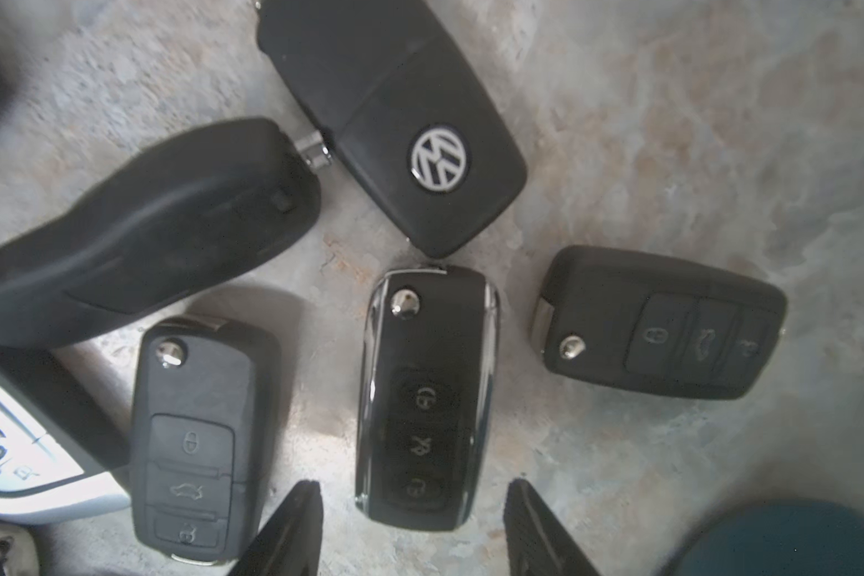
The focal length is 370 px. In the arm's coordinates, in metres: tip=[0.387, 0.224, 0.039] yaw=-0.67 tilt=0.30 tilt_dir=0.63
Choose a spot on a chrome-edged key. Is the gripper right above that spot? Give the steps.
Chrome-edged key: pixel (425, 396)
Going straight down, the gripper lands at: (410, 484)
Gap right in the picture ~ 0.003 m
Gap up in the picture ~ 0.023 m
Picture right, in the arm's axes = (cos(yaw), sin(yaw)) = (cos(-0.67), sin(-0.67)) = (0.784, -0.621)
Picture up, in the arm's axes = (-sin(yaw), cos(yaw)) = (0.621, 0.784)
Move = gap right * picture right + gap up * picture up = 0.003 * (0.784, -0.621) + 0.023 * (0.621, 0.784) = (0.017, 0.016) m
Goal = tip + move = (0.387, 0.224) + (0.017, 0.016) = (0.404, 0.240) m
Length of the move = sqrt(0.017**2 + 0.016**2) = 0.023 m
Lined up (within 0.02 m)? 0.023 >= 0.02, so no
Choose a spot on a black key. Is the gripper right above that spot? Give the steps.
Black key: pixel (196, 438)
Going straight down, the gripper lands at: (410, 484)
Gap right in the picture ~ -0.054 m
Gap up in the picture ~ 0.013 m
Picture right, in the arm's axes = (cos(yaw), sin(yaw)) = (cos(-0.67), sin(-0.67)) = (0.784, -0.621)
Picture up, in the arm's axes = (-sin(yaw), cos(yaw)) = (0.621, 0.784)
Move = gap right * picture right + gap up * picture up = -0.054 * (0.784, -0.621) + 0.013 * (0.621, 0.784) = (-0.034, 0.044) m
Goal = tip + move = (0.387, 0.224) + (-0.034, 0.044) = (0.353, 0.268) m
Length of the move = sqrt((-0.034)**2 + 0.044**2) = 0.056 m
Lined up (within 0.02 m)? 0.056 >= 0.02, so no
